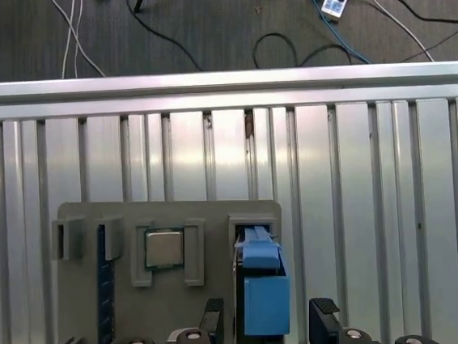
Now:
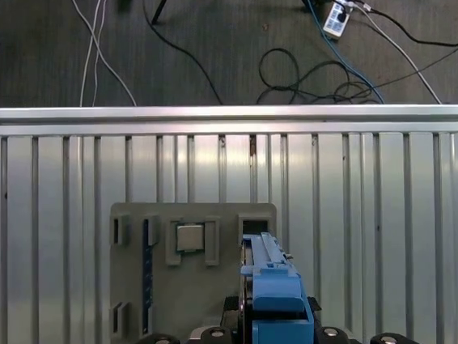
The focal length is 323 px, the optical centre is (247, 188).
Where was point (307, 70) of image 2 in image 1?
[306, 56]
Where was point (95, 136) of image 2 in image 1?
[37, 120]
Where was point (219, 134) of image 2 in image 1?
[203, 111]
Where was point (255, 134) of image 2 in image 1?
[251, 109]
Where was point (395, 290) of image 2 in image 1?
[447, 308]
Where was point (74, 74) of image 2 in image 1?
[52, 70]
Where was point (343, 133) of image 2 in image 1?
[369, 103]
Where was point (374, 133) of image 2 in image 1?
[409, 100]
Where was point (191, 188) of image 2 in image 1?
[168, 186]
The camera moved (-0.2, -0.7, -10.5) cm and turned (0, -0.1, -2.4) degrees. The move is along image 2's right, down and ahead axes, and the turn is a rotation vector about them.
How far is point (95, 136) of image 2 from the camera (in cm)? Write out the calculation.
Same point in image 1: (37, 120)
Lens distortion: small
With the camera's turn undone = (37, 120) rotated by (0, 0.1, 2.4) degrees = (41, 111)
Parallax in x = 41 - 95 = -54 px
Pixels from centre = 41 - 247 = -206 px
Depth = (focal length * move right - pixels from centre * move ahead) / parallax = (323 * (-0.2) - (-206) * (-10.5)) / (-54) = (-64.6 - 2163) / (-54) = -2227.6 / (-54) = 41.3 cm
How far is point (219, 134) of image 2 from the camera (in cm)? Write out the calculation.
Same point in image 1: (203, 111)
Lens distortion: small
With the camera's turn undone = (203, 111) rotated by (0, 0.1, 2.4) degrees = (207, 109)
Parallax in y = 109 - 134 = -25 px
Pixels from centre = 109 - 188 = -79 px
Depth = (focal length * move down - pixels from centre * move ahead) / parallax = (323 * (-0.7) - (-79) * (-10.5)) / (-25) = (-226.1 - 829.5) / (-25) = -1055.6 / (-25) = 42.2 cm
